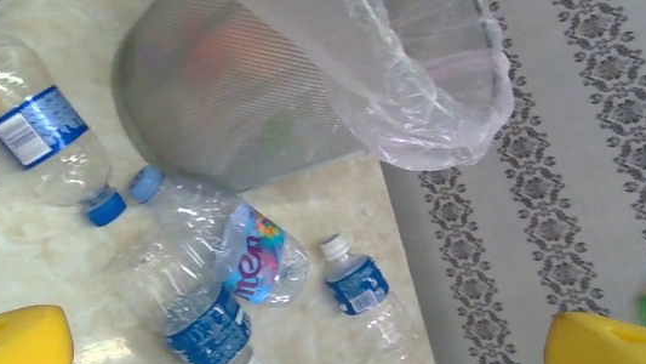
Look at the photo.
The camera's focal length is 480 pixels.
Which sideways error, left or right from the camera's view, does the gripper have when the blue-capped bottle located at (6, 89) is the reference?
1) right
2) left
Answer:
1
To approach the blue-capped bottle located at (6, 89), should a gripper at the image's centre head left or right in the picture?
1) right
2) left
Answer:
2
